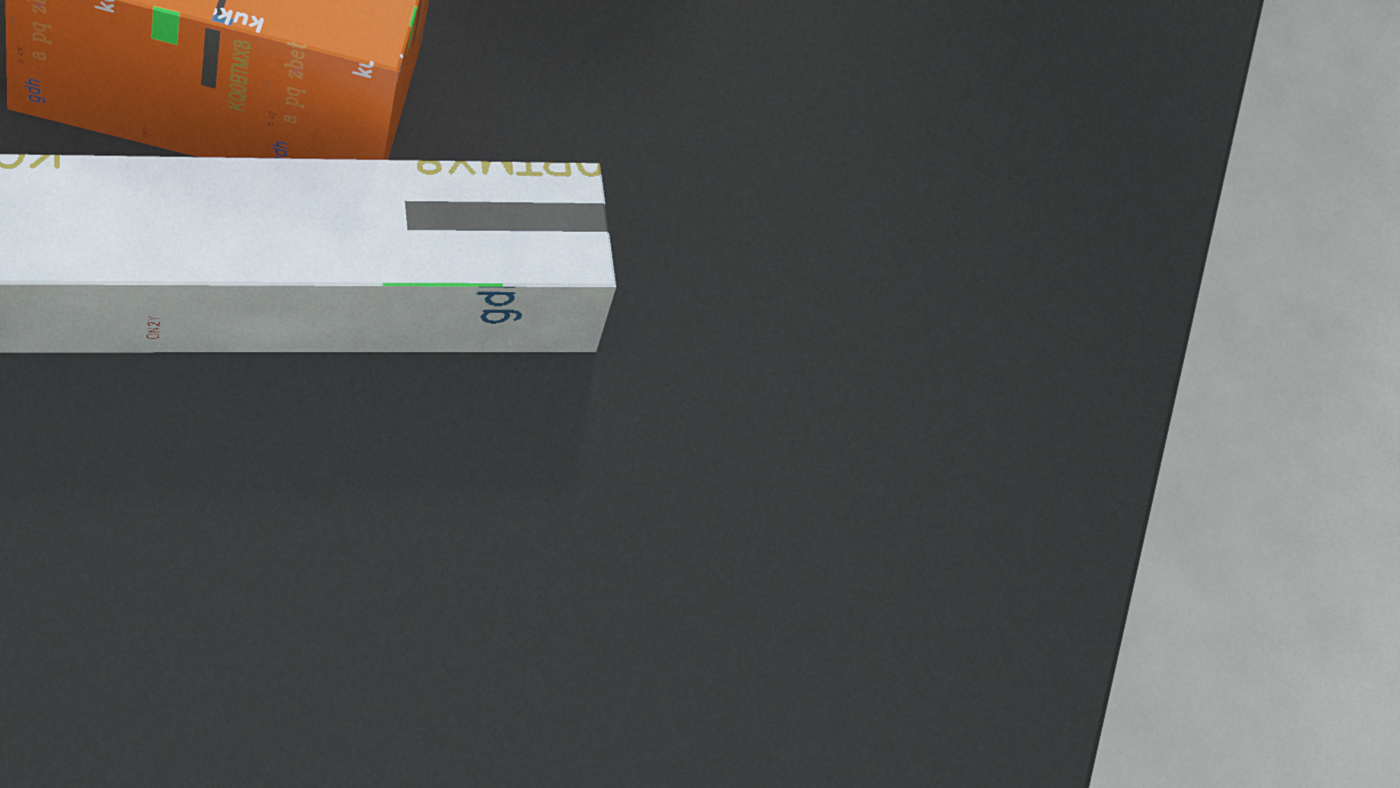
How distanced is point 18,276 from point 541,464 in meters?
0.17

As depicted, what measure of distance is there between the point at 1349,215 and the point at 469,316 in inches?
41.91

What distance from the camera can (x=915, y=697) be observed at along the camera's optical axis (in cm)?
83.9

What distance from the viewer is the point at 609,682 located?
82.2cm

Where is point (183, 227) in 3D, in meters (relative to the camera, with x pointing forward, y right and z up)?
(0.830, -0.154, 0.050)

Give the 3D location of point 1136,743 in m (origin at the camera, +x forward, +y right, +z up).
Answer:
(1.559, 0.244, -0.196)

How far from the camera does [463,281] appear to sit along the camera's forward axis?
2.755 feet

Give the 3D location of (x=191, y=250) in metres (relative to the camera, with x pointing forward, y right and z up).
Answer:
(0.826, -0.151, 0.043)

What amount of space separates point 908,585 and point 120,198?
0.873ft

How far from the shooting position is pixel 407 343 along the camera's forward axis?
863mm

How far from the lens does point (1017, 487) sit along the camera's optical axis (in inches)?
34.91

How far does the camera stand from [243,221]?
2.741 feet

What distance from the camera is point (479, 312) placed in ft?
2.80

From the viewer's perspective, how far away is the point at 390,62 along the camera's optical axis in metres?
0.84

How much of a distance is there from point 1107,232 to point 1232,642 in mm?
707

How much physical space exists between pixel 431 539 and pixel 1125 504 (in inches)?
8.82

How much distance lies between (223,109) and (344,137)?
0.04 meters

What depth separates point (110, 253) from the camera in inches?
32.29
